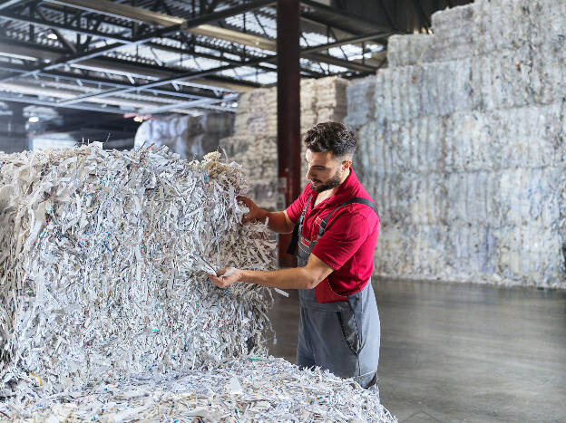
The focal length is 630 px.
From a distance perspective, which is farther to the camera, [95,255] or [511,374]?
[511,374]

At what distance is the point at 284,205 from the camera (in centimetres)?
1182

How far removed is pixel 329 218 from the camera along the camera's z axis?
2777 mm

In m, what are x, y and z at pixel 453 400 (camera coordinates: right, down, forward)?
(1.19, 1.33, 4.42)

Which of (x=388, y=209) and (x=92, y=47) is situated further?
(x=92, y=47)

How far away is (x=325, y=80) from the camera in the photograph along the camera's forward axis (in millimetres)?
12969

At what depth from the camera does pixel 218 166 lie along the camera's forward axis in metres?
2.72

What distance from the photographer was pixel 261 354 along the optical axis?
9.40 ft

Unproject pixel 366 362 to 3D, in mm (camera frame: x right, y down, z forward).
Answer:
(384, 693, 2881)

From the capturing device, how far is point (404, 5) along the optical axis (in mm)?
14133

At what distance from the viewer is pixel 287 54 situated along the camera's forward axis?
38.8ft

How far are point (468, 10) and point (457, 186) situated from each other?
289cm

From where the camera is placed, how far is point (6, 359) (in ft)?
6.86

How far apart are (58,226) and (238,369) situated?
89 cm

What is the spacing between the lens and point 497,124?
1012 cm

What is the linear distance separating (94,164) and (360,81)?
10602 millimetres

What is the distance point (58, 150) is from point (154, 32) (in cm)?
1152

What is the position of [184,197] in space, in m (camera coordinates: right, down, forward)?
(-0.40, -0.05, 2.54)

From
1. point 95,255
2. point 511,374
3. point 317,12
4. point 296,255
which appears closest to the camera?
point 95,255

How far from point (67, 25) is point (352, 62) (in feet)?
24.4

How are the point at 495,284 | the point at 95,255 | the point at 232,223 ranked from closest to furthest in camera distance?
the point at 95,255
the point at 232,223
the point at 495,284

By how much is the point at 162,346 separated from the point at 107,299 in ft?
1.12

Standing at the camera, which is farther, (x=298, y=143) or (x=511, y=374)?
(x=298, y=143)
